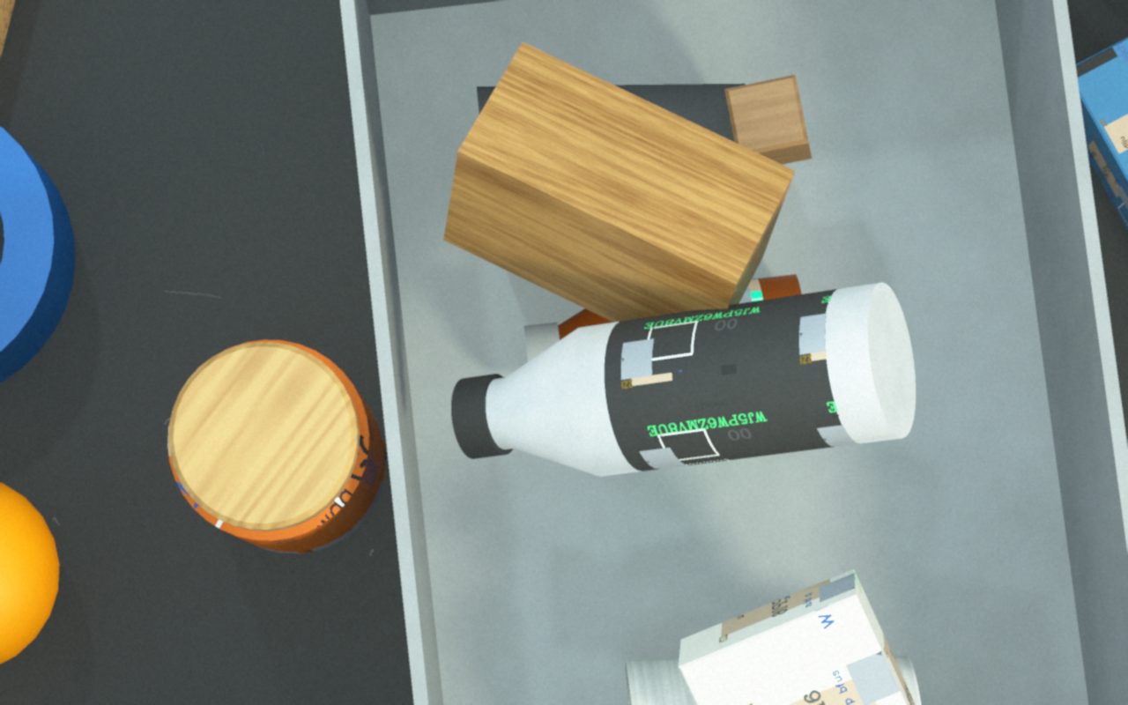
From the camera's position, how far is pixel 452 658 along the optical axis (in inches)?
44.12

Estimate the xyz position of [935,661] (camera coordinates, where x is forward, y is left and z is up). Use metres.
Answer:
(1.120, -0.145, -0.121)

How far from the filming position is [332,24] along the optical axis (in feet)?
3.79

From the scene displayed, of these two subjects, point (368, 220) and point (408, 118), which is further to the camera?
point (408, 118)

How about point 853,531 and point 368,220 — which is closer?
point 368,220

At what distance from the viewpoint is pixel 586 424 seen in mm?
1007

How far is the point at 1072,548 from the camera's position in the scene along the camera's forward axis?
111.4 cm

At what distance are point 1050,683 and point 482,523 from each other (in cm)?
23.0

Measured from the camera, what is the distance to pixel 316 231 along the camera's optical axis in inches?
45.04

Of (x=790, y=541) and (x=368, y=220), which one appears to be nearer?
(x=368, y=220)

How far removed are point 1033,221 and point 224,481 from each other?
33.7cm

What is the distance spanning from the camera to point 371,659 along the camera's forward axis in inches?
44.24

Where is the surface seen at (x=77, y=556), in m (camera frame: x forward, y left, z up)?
(1.129, 0.192, -0.080)

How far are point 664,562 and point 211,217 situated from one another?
22.7 cm

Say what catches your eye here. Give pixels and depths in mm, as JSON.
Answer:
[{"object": "block", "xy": [610, 196], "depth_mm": 996}]

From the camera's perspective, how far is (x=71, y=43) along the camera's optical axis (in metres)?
1.15

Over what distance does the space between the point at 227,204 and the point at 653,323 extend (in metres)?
0.22

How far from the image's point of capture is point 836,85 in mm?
1147
